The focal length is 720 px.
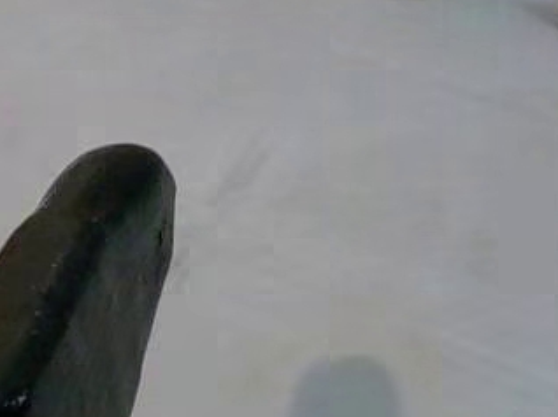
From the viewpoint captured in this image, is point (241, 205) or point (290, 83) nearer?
point (241, 205)

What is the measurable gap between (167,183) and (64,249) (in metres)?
0.032

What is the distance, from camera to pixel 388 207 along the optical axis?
19.3 cm

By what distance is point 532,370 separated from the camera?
0.154 meters

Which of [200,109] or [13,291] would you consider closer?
[13,291]

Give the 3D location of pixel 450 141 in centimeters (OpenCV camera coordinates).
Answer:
(5.4, -2.1, 22.0)

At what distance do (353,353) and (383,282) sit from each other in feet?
0.075

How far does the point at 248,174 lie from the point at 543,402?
0.097m

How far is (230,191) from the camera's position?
0.642 ft

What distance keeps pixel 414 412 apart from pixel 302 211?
6.4 cm

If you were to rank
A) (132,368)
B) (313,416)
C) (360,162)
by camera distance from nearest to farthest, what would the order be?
1. (132,368)
2. (313,416)
3. (360,162)

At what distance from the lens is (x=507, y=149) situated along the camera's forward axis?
0.712 feet

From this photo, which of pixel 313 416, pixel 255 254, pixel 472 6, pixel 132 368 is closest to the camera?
pixel 132 368

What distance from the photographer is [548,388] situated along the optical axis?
150mm

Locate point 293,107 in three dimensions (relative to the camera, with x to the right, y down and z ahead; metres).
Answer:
(0.005, -0.032, 0.230)

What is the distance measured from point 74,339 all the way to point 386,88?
0.622ft

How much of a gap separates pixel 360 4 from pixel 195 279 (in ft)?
0.560

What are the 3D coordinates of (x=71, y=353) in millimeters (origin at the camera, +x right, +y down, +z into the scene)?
(-19, 13, 68)

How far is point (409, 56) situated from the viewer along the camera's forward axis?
0.261 meters

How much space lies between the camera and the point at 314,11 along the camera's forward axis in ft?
0.941

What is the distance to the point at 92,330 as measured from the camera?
0.238 feet

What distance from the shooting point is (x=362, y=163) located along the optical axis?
208 millimetres

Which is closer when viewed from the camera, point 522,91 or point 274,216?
point 274,216
